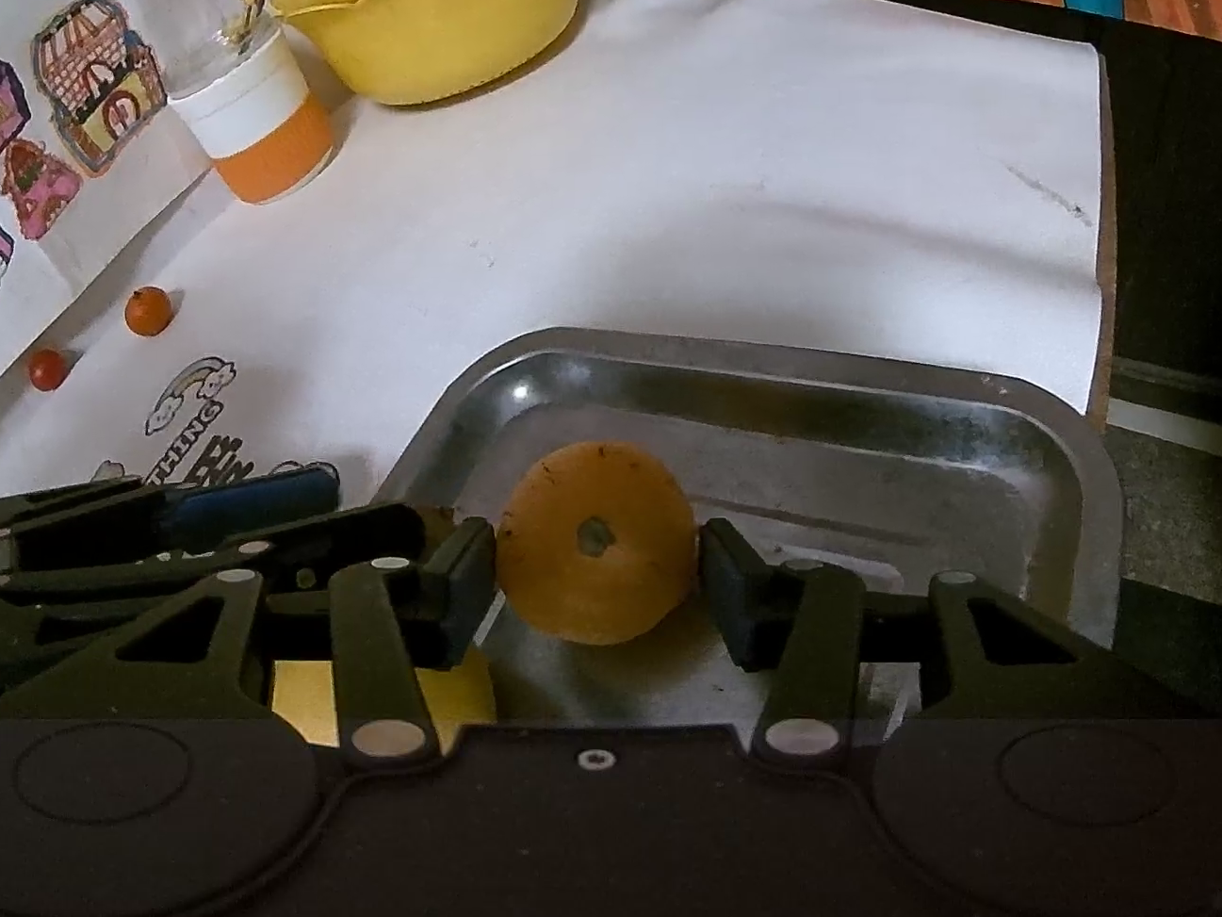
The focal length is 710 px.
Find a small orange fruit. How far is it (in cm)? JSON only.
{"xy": [596, 543], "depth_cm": 12.7}
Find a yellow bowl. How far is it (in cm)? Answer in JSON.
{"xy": [449, 28], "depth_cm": 35.4}
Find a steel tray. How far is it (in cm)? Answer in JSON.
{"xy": [879, 466], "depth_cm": 17.4}
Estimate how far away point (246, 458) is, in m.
0.259
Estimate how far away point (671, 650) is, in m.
0.161
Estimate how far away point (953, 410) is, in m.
0.163
